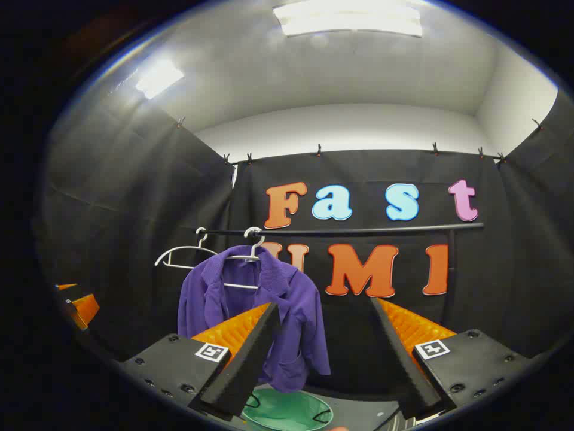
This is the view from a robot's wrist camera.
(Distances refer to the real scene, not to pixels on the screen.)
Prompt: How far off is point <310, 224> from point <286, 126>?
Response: Close to 171.9 centimetres.

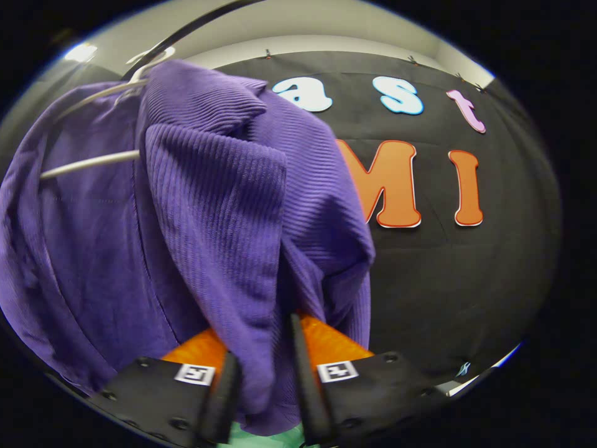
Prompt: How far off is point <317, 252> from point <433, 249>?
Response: Close to 65.0 centimetres.

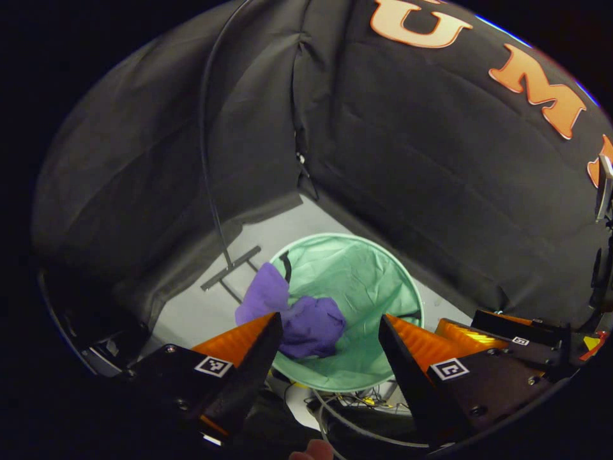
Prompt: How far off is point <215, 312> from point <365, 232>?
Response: Close to 66.8 centimetres.

